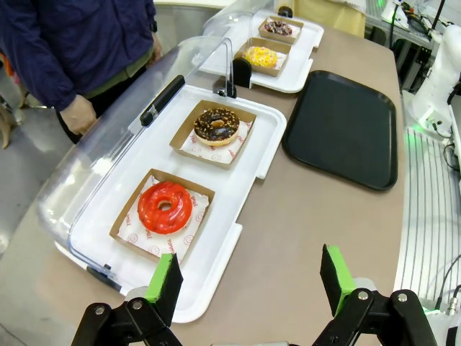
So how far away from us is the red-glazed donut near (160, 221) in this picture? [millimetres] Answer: I'd estimate 399 millimetres.
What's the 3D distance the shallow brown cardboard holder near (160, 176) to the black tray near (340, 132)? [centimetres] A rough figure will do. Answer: It comes to 40 centimetres.
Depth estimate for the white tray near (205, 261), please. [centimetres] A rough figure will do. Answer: Roughly 40 centimetres from the viewpoint.
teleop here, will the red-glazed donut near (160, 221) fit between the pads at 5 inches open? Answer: yep
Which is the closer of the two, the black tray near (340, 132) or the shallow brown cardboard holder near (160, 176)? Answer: The shallow brown cardboard holder, by the look of it.
